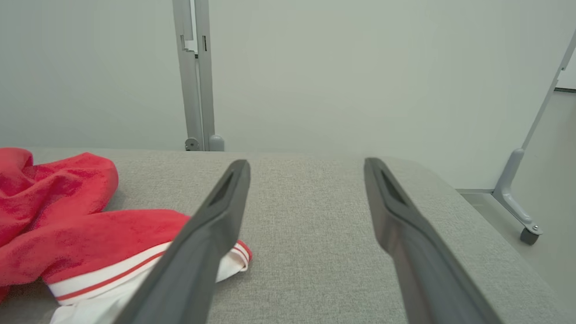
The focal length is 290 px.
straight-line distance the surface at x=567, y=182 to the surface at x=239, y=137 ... 54.5 inches.
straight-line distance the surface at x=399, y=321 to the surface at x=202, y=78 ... 26.3 inches.
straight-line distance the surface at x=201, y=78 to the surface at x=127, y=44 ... 7.1 inches.
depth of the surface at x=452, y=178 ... 36.7 inches.
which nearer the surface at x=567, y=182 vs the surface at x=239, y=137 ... The surface at x=239, y=137.
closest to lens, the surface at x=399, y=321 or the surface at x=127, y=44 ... The surface at x=399, y=321.
